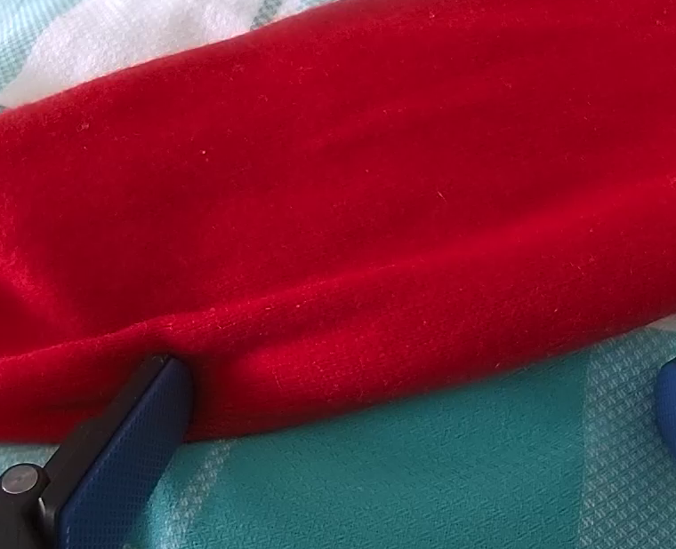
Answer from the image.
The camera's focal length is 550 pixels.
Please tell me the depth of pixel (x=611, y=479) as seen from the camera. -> 3.4 in
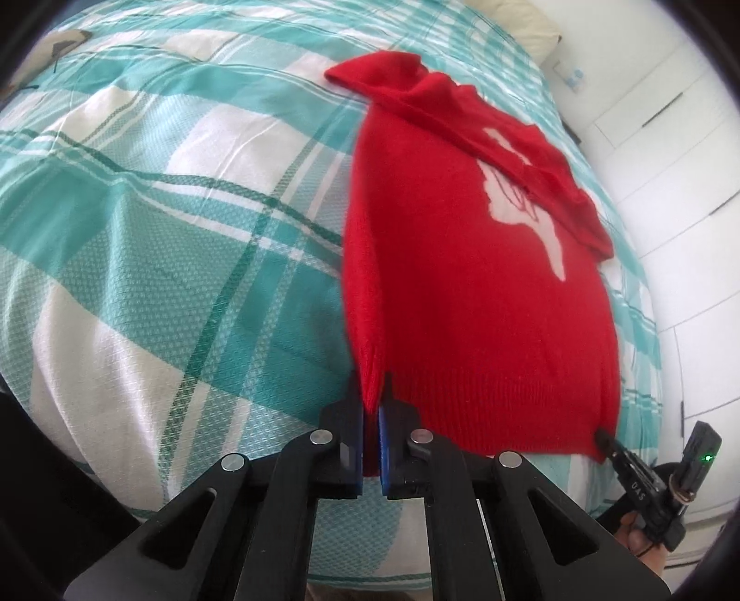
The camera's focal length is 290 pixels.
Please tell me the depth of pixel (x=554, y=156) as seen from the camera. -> 13.7 in
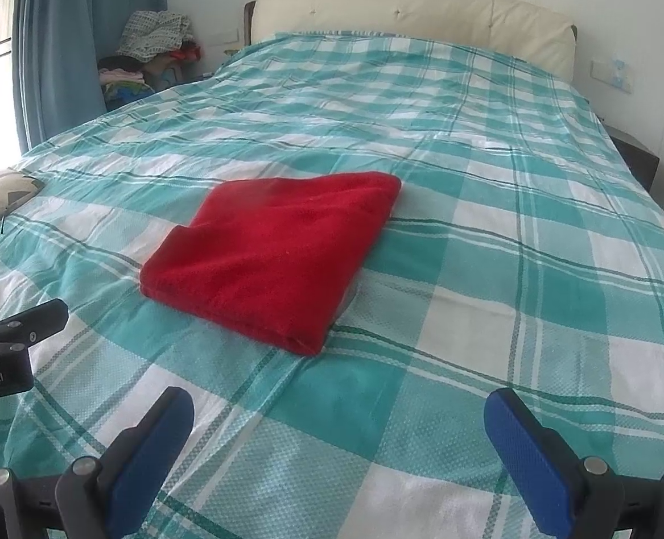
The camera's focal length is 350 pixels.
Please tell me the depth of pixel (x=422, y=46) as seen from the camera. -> 46.0 in
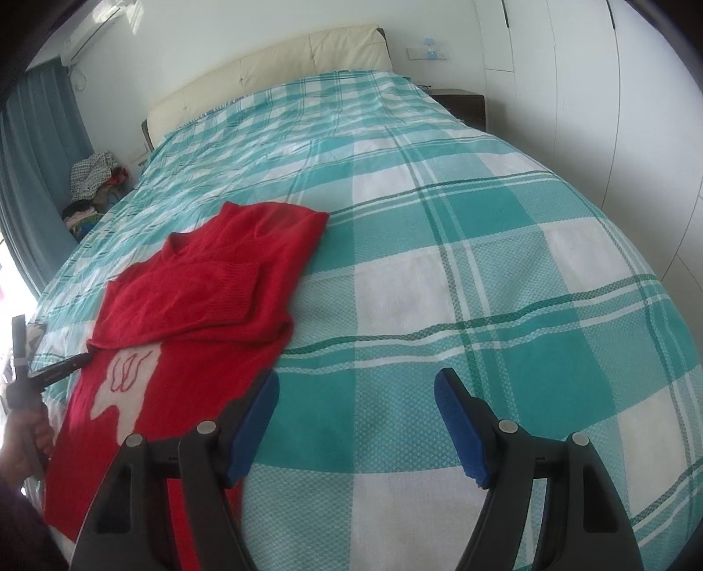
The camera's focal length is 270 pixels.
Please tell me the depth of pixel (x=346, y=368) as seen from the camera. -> 7.1 in
